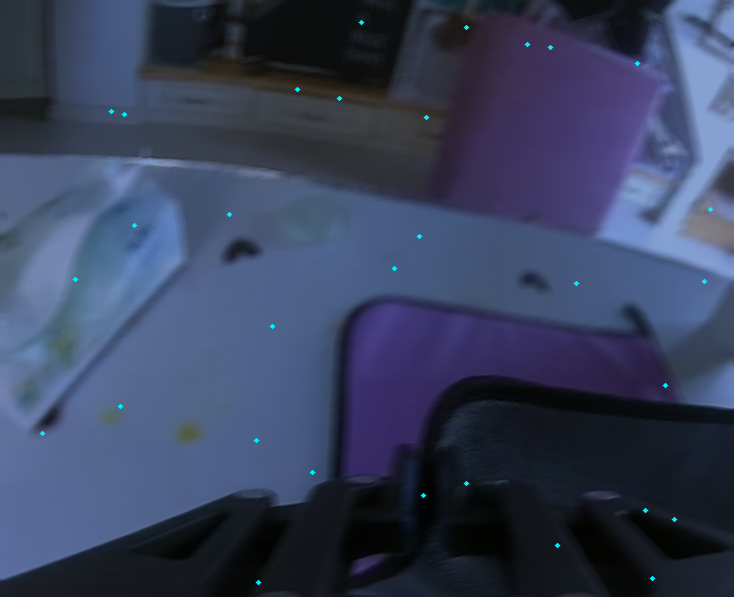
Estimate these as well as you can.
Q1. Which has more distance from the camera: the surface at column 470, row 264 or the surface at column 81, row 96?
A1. surface at column 81, row 96

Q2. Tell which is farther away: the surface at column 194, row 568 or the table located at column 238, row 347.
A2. table located at column 238, row 347

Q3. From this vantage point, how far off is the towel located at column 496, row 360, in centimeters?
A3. 35.8

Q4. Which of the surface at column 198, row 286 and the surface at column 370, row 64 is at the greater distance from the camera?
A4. surface at column 370, row 64

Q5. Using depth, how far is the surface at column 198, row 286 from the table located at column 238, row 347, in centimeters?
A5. 6.4

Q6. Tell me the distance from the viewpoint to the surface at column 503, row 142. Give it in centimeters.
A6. 165.4

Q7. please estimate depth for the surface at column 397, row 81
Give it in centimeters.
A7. 179.8

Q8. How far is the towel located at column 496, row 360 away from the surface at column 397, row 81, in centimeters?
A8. 168.2

